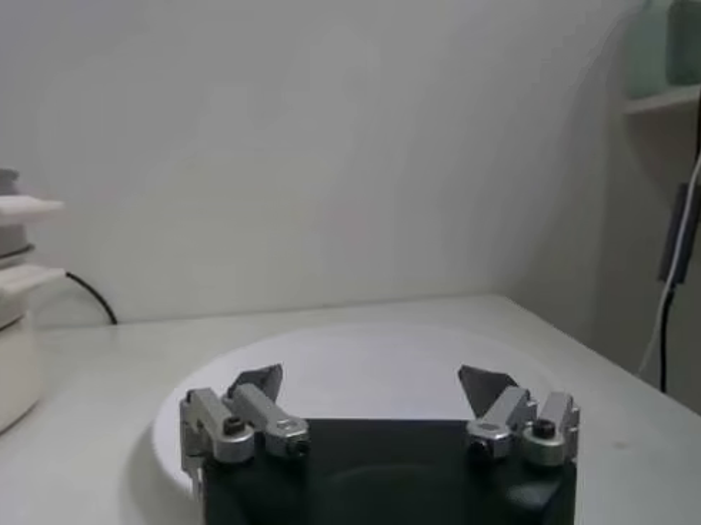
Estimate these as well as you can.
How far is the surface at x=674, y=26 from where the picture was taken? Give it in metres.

Approx. 0.640 meters.

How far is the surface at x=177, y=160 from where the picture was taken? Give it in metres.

Approx. 0.639 meters.

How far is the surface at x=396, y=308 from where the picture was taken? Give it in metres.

Approx. 0.687 meters.

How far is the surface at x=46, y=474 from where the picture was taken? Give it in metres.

Approx. 0.336 meters.

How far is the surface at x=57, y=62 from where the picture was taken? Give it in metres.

Approx. 0.599 meters.

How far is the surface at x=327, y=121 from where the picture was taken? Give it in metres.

Approx. 0.650 meters.

